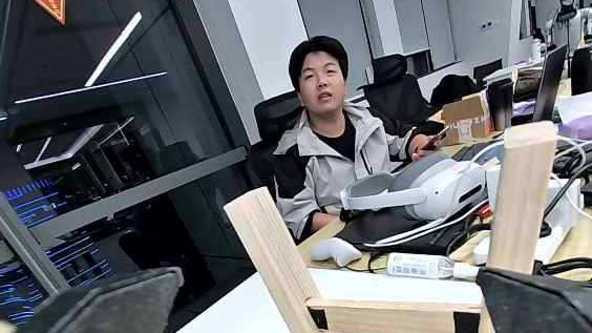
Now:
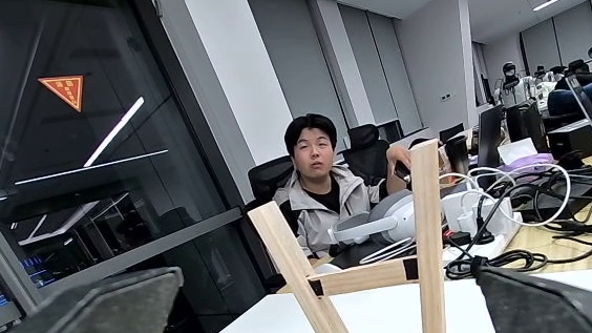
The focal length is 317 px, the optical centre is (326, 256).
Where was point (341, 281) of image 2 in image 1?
[355, 318]
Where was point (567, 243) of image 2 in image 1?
out of view
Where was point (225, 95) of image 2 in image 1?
[230, 7]
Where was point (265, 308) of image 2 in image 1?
[262, 281]
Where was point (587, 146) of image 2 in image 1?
out of view
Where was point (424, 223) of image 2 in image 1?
hidden
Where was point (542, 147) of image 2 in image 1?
out of view
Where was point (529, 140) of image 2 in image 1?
out of view
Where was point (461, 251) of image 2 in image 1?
hidden
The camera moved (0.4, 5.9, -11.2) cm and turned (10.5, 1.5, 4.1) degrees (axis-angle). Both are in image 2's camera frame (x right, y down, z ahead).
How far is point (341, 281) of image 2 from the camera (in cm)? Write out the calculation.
In image 1: (355, 318)
Lens distortion: small
Without the rotation = (355, 318) rotated by (-10.5, -1.5, -4.1) degrees = (355, 379)
Shift in y = 379 − 281 = 98 px
Pixels from centre = 379 − 256 = 123 px
Depth = (focal length × move down − pixels from centre × move ahead) ÷ shift = (317 × 5.9 − 123 × (-11.2)) ÷ 98 = (1870.3 − (-1377.6)) ÷ 98 = 3247.9 ÷ 98 = 33.1 cm
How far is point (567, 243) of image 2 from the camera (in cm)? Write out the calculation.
In image 1: out of view, so can't triangulate
Estimated depth ≈ 52.2 cm
